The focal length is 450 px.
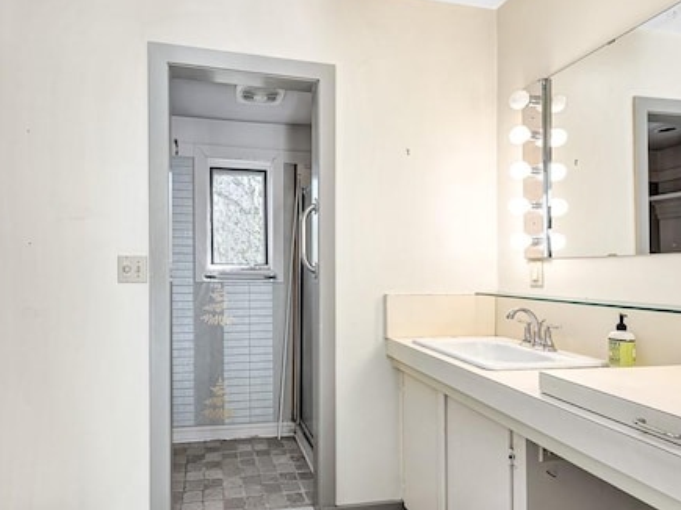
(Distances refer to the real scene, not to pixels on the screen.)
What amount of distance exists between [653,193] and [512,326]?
79 cm

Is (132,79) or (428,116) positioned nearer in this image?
(132,79)

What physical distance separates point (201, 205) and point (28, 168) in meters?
1.45

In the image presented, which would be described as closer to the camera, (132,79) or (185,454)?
(132,79)

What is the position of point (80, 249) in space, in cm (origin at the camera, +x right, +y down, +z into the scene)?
(-106, -2, 170)

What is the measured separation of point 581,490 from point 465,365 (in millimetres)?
459

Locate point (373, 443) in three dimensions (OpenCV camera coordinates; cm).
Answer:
(15, 89, 212)

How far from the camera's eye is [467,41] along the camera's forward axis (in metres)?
2.34

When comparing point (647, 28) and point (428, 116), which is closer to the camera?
point (647, 28)

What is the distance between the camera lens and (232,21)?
6.40ft

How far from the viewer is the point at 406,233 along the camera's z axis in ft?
7.22

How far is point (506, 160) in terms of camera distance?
229 cm

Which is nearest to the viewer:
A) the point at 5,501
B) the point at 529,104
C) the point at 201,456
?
the point at 5,501

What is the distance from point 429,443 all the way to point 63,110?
2.01 metres

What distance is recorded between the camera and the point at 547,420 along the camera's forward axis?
1181 millimetres

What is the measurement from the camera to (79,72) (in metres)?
1.72

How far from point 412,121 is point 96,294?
1636 millimetres

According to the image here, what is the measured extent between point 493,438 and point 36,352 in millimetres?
1715

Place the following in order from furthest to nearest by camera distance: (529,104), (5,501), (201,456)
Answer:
(201,456), (529,104), (5,501)

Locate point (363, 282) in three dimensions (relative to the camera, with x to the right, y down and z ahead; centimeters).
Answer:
(10, 13, 212)

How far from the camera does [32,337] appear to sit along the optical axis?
1641 mm

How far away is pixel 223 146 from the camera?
10.3 ft

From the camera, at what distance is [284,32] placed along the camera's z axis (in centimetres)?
203
